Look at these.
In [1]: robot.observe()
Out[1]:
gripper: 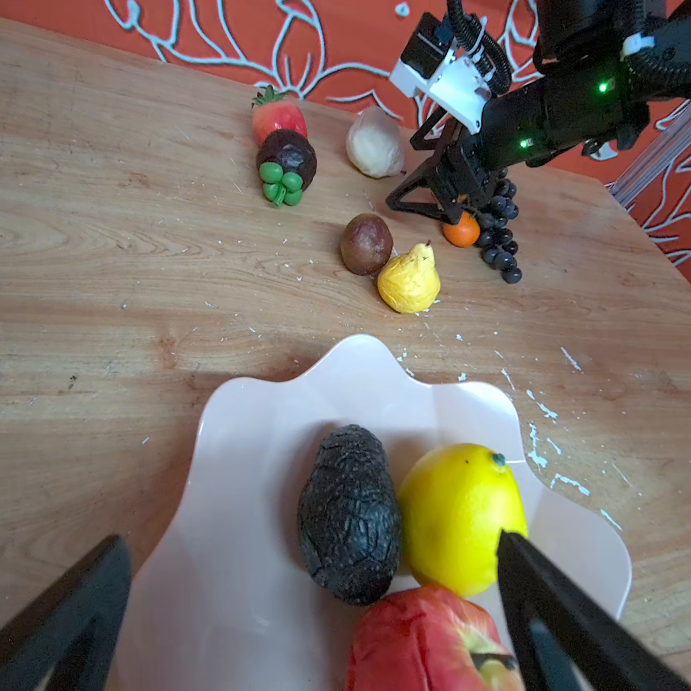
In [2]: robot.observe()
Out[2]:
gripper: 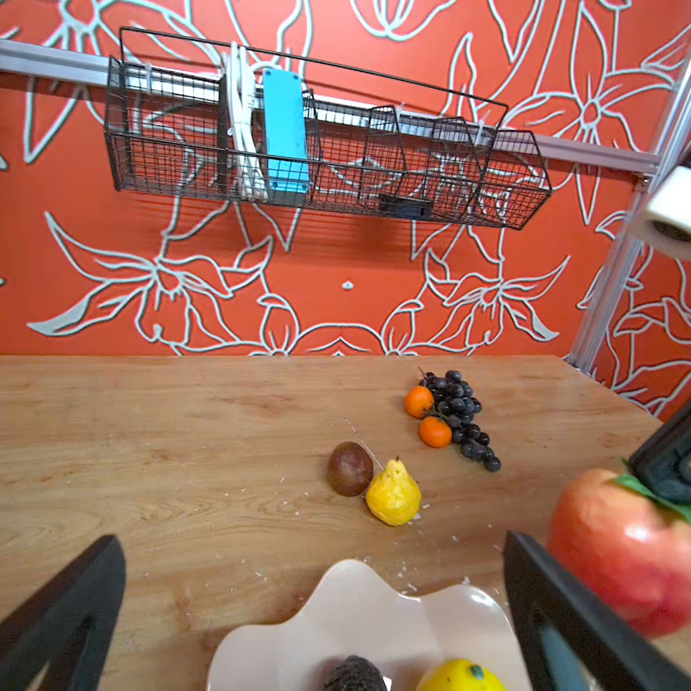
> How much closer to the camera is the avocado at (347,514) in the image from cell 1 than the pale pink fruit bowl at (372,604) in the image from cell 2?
9.1 centimeters
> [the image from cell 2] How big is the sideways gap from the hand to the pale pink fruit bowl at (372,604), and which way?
4.6 centimeters to the right
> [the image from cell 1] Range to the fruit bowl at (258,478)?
about 22.0 centimeters
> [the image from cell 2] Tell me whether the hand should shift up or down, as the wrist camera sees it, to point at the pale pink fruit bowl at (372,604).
down
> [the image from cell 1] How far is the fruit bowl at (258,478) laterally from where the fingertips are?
2.8 centimeters to the left
